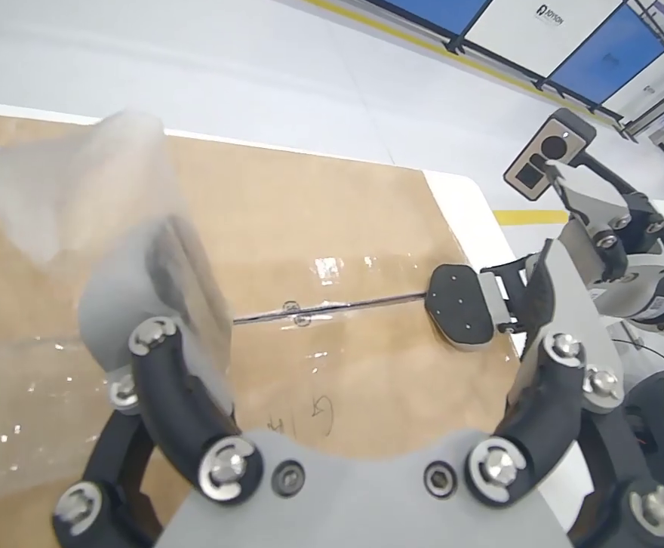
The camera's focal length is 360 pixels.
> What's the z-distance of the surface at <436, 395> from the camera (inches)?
8.6 in
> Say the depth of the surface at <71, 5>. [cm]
114.8 cm
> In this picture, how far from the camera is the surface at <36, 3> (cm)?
108.2 cm
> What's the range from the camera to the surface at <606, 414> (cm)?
7.3 cm
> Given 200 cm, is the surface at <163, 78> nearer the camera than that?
yes
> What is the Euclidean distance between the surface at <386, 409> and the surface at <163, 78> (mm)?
1399 mm
